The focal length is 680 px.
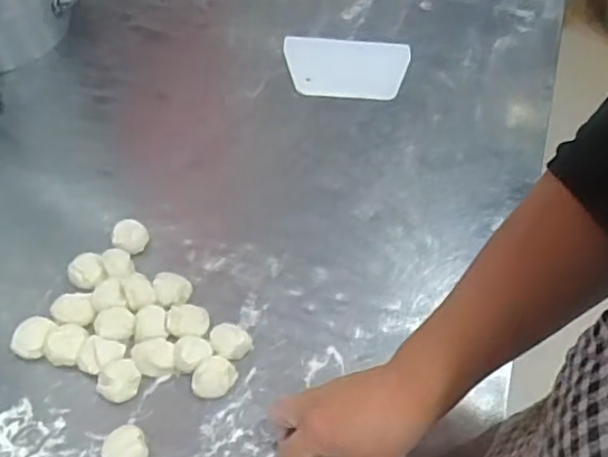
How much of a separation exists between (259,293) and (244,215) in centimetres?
8.4

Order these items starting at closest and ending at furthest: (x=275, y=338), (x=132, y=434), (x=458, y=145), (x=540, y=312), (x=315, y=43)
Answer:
(x=540, y=312) → (x=132, y=434) → (x=275, y=338) → (x=458, y=145) → (x=315, y=43)

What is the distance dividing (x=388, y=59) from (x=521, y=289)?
465 millimetres

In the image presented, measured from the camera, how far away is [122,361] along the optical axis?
0.579 metres

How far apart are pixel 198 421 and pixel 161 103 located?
1.186 ft

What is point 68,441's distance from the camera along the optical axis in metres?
0.547

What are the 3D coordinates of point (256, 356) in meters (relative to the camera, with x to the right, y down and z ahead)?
(-0.041, 0.112, 0.590)

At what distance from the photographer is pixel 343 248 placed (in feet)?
2.161

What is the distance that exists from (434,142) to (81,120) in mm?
382

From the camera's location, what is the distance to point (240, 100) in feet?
2.522

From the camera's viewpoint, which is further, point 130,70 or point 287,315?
point 130,70

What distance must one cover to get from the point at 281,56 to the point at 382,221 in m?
0.260

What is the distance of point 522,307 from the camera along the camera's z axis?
428 millimetres

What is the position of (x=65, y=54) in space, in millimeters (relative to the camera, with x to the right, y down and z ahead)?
(-277, -202, 825)

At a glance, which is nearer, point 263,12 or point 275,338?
point 275,338

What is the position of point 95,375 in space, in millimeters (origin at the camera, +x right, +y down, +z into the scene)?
(-174, 124, 575)

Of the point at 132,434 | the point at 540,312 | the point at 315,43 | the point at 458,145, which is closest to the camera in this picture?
the point at 540,312

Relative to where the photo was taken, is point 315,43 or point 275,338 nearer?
point 275,338

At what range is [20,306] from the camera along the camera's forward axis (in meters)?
0.904

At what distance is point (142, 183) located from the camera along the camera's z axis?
2.244 feet

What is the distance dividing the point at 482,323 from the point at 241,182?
1.099 feet

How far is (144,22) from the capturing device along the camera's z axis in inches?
33.61

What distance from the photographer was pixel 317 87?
2.578 ft
